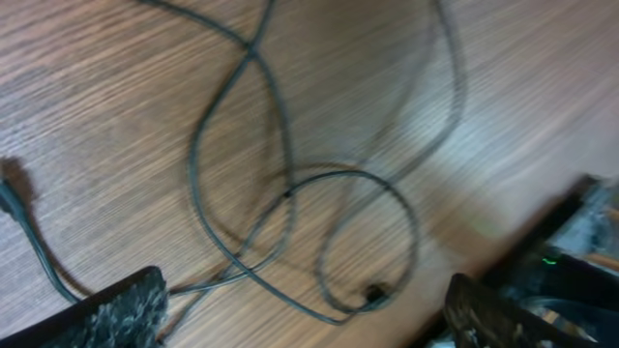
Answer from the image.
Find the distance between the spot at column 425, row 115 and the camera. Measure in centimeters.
24.3 cm
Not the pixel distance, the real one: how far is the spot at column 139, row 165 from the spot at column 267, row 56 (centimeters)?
9.1 cm
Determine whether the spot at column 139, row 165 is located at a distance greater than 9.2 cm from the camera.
yes
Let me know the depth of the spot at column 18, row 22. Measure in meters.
0.129 m
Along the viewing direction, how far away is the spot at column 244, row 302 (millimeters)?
217 mm
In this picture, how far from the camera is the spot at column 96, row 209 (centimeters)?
16.0 cm
